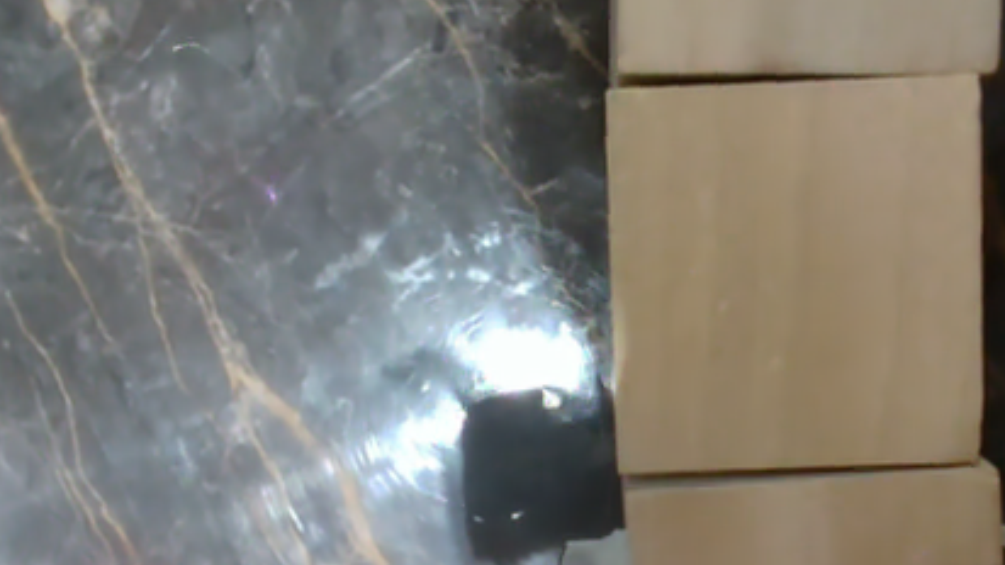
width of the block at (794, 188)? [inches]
The true width of the block at (794, 188) is 2.2 in.
